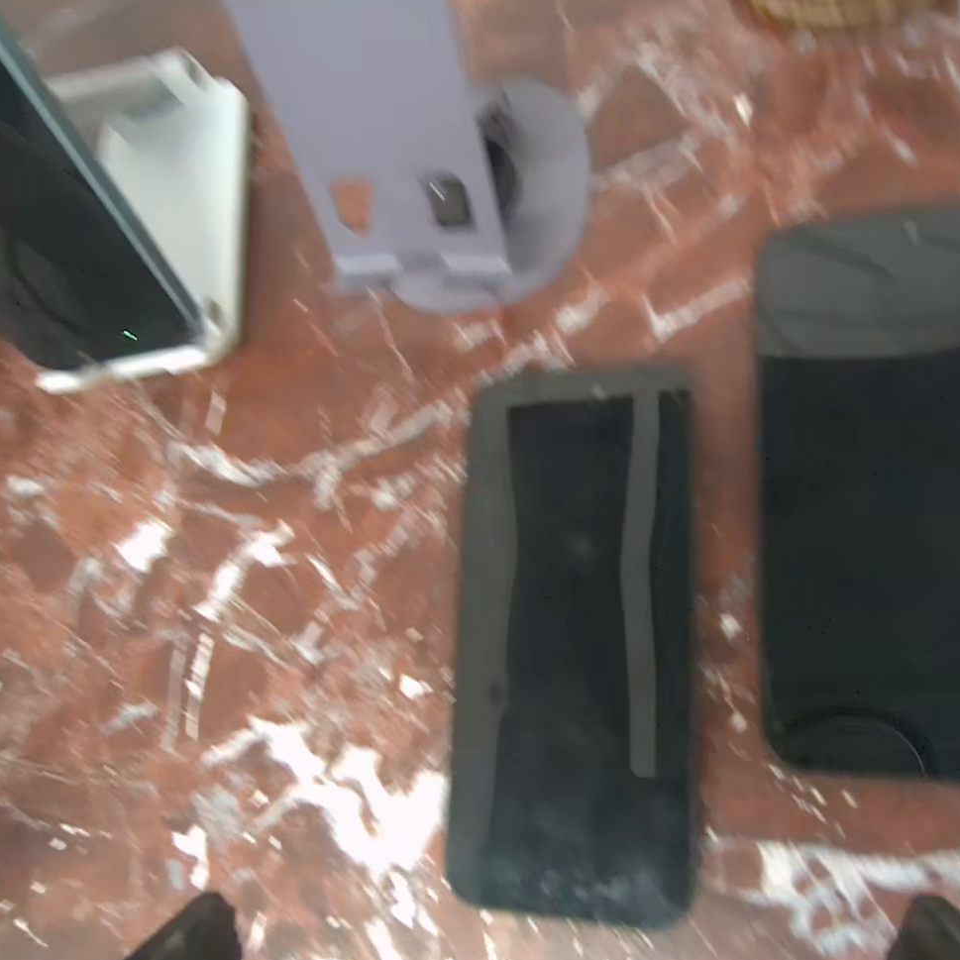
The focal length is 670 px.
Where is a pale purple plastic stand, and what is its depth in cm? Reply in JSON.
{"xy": [349, 33], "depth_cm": 16.2}
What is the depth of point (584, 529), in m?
0.20
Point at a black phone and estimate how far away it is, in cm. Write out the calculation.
Position in the image: (910, 586)
Edge pixels: (904, 211), (915, 775)
Apparent size = √((915 − 904)² + (775 − 211)²) = 564 px
Physical size ≈ 14.5 cm
Distance = focal length × physical size ÷ apparent size = 670 × 14.5 ÷ 564 = 17.2 cm
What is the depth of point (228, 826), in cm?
21.7
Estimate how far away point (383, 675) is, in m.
0.21
